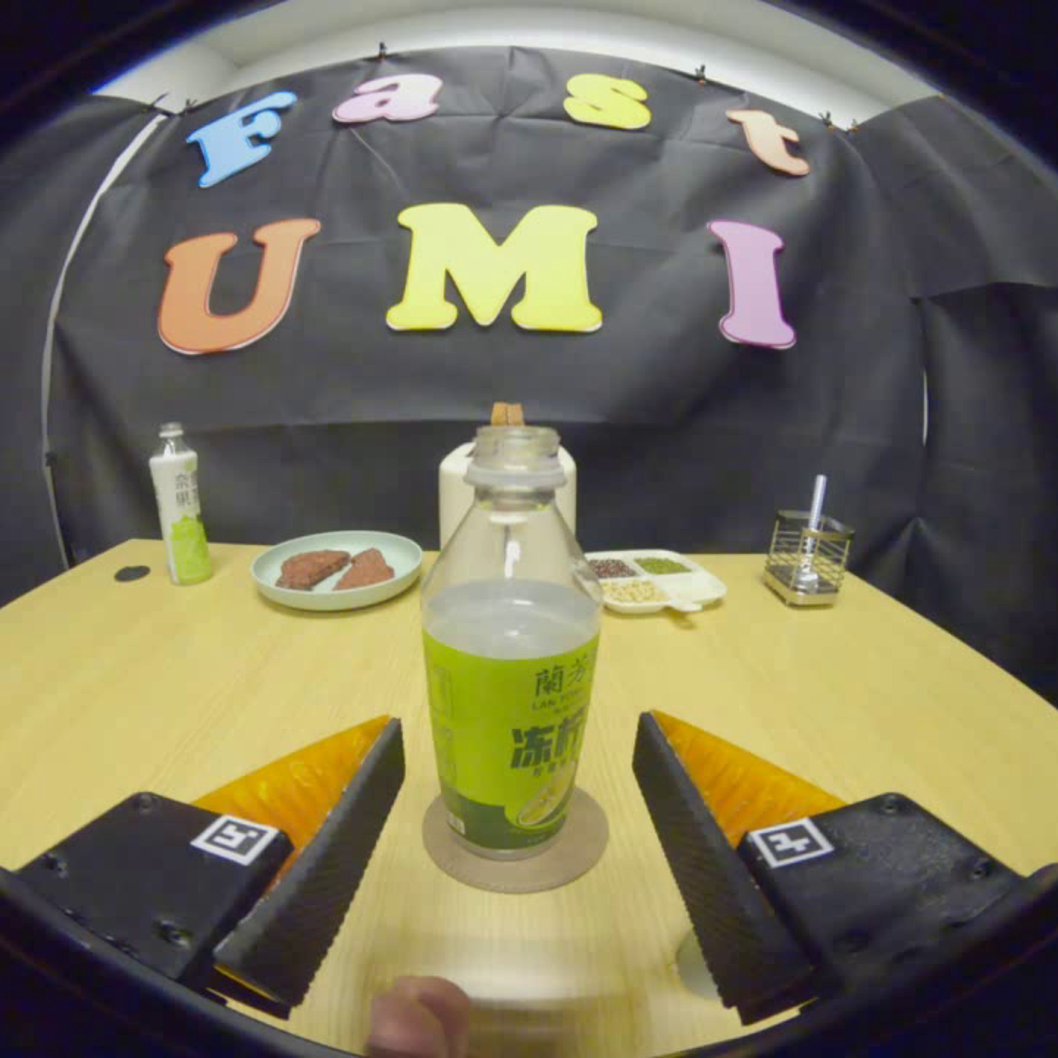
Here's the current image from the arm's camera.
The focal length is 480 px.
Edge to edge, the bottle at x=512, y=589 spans 53 mm.
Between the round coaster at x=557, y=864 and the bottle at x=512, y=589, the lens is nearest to the bottle.
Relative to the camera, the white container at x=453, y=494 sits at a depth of 377 mm.
